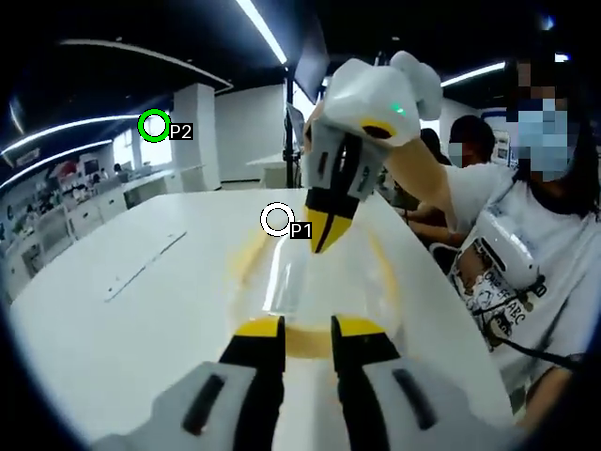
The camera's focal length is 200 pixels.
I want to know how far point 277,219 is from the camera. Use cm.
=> The scene depth at point 277,219 is 50.2 centimetres.
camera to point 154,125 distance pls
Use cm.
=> Relative to the camera, point 154,125 sits at a depth of 406.9 centimetres.
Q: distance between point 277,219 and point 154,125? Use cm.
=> Measured in 3D, the distance from point 277,219 to point 154,125 is 643.9 centimetres.
